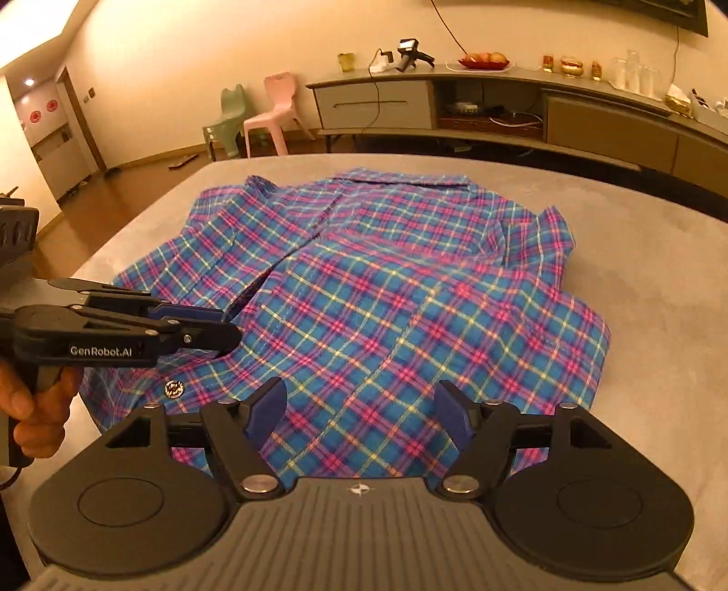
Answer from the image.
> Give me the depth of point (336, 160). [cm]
I'd say 55.1cm.
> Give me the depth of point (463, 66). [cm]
I'd say 121.4cm.
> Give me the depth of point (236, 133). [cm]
I'd say 204.7cm.
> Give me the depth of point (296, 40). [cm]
I'd say 155.5cm.
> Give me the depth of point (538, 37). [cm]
I'd say 100.4cm.
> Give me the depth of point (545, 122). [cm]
I'd say 104.5cm.
